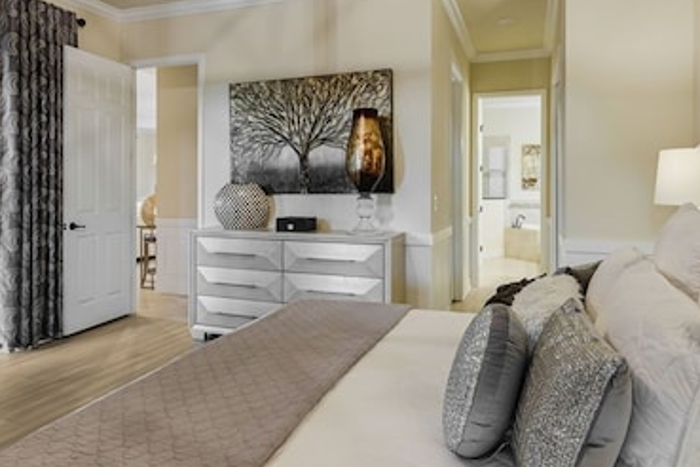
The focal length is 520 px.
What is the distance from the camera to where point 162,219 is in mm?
5595

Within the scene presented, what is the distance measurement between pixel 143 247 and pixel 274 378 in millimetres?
5377

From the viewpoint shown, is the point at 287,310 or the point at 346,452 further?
the point at 287,310

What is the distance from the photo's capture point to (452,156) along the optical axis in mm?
5055

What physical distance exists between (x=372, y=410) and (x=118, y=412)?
0.63 meters

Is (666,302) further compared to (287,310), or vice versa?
(287,310)

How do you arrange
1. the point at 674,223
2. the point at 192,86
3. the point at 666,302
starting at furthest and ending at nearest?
the point at 192,86 > the point at 674,223 > the point at 666,302

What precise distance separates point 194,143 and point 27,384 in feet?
9.86

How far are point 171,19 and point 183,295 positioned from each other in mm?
2765

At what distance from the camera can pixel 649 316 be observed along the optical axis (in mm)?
1042

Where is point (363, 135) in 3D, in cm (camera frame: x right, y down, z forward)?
(9, -70, 369)

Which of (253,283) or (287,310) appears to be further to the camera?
(253,283)

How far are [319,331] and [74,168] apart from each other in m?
2.93

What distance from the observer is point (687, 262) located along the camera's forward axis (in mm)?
1528

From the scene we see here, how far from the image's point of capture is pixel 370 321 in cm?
217

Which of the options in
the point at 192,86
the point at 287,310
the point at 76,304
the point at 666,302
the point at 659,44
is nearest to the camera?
the point at 666,302

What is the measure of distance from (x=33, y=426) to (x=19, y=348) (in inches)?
53.5

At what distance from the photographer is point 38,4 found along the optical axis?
11.9 ft

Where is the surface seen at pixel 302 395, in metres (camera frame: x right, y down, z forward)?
(-0.13, 0.43, 1.43)

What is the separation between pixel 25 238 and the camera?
11.9ft

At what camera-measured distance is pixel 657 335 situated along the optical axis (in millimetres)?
971

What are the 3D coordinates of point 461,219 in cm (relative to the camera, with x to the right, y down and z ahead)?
(115, -17, 551)

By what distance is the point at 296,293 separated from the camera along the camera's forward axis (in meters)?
3.65
